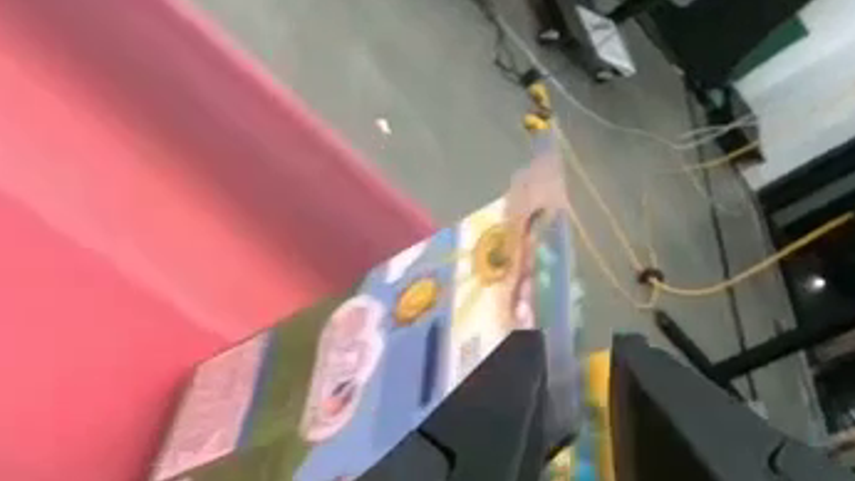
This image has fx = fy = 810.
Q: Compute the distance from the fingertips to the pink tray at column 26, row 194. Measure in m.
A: 0.146
